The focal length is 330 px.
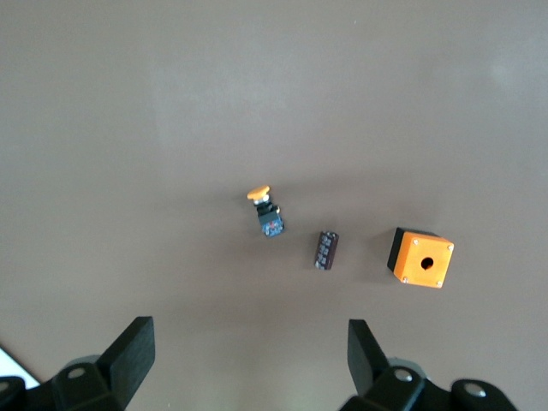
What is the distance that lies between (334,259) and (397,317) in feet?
0.565

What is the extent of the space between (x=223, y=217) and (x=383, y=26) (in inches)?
15.61

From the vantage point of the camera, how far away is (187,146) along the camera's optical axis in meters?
0.537

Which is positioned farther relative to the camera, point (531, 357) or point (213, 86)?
point (531, 357)

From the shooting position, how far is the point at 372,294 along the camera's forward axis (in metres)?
0.607

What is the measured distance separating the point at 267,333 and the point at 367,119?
0.420 metres

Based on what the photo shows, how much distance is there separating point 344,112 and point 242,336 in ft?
1.439

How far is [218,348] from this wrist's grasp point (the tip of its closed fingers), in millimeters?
509

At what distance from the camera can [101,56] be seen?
50.3cm

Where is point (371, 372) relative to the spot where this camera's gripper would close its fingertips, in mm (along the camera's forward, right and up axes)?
(-48, 44, 2)

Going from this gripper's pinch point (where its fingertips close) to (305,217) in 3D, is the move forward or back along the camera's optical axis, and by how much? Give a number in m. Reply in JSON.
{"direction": "forward", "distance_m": 0.407}

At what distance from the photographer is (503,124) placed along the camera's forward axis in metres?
0.549

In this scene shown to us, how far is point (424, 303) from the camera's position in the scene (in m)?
0.615

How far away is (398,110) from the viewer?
1.762ft

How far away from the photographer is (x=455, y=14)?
509mm

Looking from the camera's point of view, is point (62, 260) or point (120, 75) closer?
point (120, 75)

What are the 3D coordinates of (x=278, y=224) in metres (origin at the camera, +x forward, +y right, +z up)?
(0.540, 0.004, -0.029)

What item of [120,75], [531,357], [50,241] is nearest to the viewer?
[120,75]

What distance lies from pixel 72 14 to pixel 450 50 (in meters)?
0.582

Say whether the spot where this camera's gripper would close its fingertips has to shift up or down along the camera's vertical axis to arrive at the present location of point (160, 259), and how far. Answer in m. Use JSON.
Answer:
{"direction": "down", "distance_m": 0.031}

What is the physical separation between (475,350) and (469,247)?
0.217m

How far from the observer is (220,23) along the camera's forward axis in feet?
1.637

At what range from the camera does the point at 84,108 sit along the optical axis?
0.518 meters

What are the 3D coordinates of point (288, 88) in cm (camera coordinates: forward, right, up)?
(52.3, 1.9, 18.7)

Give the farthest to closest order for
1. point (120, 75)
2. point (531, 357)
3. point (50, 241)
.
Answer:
point (531, 357)
point (50, 241)
point (120, 75)

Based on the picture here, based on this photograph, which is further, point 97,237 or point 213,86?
point 97,237

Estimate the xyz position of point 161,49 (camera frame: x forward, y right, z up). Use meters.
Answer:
(0.504, -0.176, 0.241)
